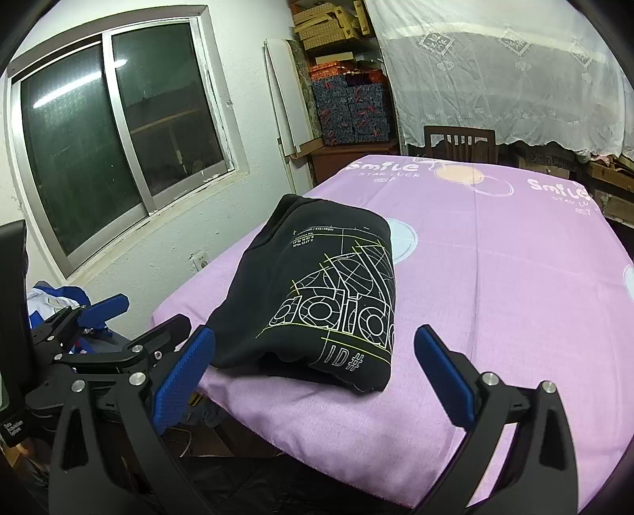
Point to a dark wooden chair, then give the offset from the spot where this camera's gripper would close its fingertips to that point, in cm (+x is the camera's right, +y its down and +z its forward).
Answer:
(460, 143), offset (65.0, -56.3, 73.5)

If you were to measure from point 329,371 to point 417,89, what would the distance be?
130.1cm

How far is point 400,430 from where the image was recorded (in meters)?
0.159

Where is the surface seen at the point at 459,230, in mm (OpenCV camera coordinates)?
(256, -53, 377)

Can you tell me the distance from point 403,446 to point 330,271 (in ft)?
0.556

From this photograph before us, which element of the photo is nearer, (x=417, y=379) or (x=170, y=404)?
(x=170, y=404)

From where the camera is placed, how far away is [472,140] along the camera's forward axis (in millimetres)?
816

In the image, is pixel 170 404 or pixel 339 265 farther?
pixel 339 265

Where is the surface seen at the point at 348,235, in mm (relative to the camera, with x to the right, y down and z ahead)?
(36, -27, 262)

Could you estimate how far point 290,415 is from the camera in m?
0.189

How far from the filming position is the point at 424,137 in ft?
2.933

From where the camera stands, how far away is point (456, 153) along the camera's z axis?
3.042ft

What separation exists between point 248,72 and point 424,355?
59.99 inches

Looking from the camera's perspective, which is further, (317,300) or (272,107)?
(272,107)

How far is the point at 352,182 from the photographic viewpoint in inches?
25.84

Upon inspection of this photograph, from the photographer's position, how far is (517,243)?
309 millimetres

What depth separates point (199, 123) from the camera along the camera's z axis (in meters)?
1.060

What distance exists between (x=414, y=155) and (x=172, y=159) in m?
1.307

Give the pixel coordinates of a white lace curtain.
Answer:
(495, 71)
